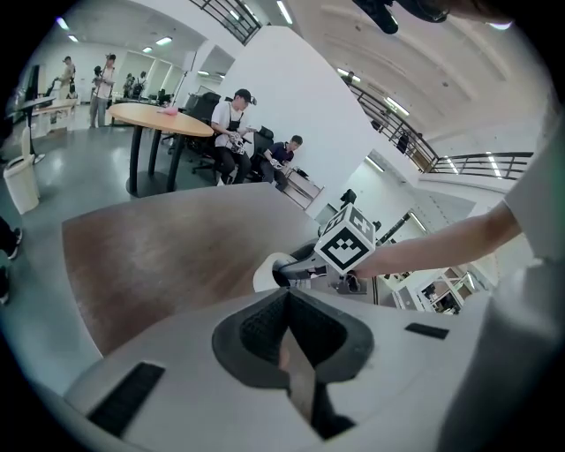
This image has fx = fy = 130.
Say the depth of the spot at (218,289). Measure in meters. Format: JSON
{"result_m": 0.200}
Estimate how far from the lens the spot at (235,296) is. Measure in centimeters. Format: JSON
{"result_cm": 20.8}
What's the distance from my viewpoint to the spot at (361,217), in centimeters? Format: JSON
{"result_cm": 19.2}
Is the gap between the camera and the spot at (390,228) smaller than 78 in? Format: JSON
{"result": false}
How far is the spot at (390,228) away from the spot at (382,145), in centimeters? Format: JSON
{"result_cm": 333.4}
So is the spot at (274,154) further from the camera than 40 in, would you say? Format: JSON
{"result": true}
